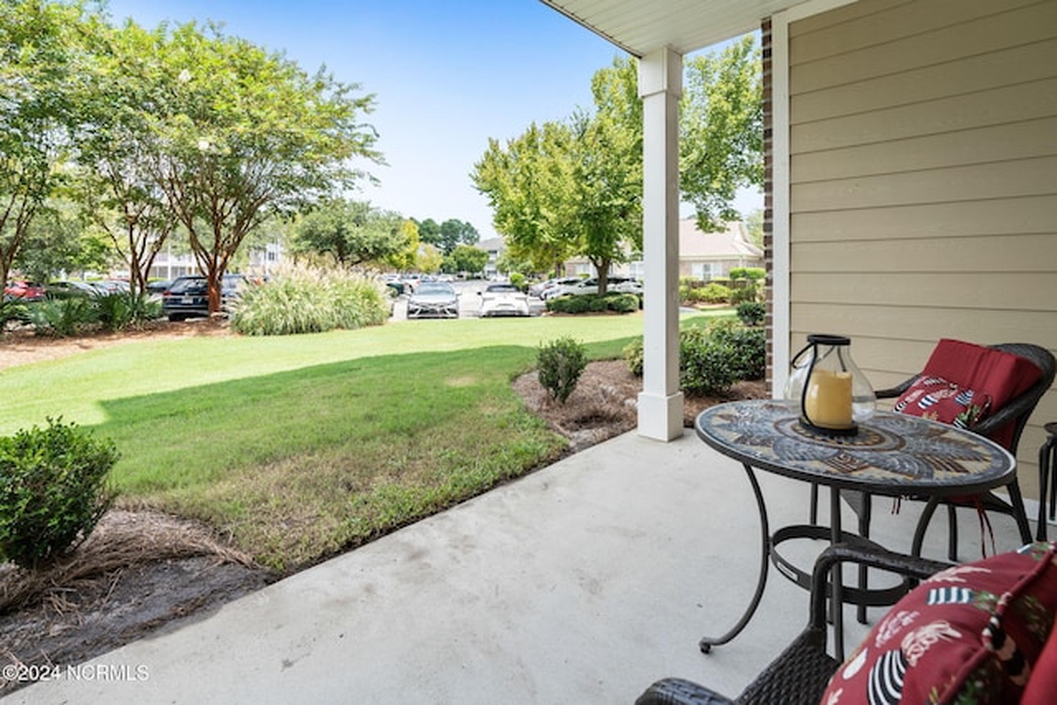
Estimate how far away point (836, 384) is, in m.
1.526
